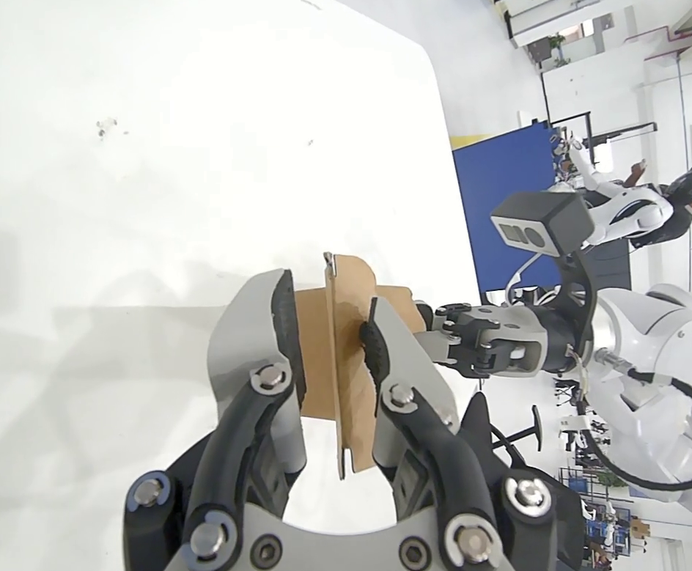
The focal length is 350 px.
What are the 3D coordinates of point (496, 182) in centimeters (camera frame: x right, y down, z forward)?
(61.2, -41.6, 145.2)

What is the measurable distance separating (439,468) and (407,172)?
0.464 metres

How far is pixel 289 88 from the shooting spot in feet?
0.992

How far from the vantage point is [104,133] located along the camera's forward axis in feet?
0.572

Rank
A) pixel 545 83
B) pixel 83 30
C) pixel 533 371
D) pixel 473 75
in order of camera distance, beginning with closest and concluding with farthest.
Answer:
pixel 83 30, pixel 533 371, pixel 473 75, pixel 545 83

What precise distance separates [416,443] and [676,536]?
8781 mm

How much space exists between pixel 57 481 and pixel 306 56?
36.2cm

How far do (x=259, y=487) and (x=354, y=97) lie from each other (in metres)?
0.409

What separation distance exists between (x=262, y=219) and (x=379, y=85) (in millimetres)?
293

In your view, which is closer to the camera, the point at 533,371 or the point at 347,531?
the point at 533,371

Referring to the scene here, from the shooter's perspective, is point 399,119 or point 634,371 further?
point 399,119

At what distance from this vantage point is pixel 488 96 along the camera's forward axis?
13.738 feet

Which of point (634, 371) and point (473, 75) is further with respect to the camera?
point (473, 75)

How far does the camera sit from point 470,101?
365.0 cm

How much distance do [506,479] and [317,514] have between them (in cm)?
25.2

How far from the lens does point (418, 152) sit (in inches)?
20.88

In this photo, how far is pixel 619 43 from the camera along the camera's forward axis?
209.03 inches

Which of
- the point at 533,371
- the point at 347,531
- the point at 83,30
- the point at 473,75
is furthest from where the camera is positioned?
the point at 473,75

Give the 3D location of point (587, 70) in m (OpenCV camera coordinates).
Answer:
(3.811, -3.400, 5.552)

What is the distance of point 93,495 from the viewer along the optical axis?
0.487 ft

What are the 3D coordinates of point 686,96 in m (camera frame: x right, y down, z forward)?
(5.086, -2.846, 5.065)

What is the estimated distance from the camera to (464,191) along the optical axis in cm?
153.9

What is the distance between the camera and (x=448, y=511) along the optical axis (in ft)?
0.200
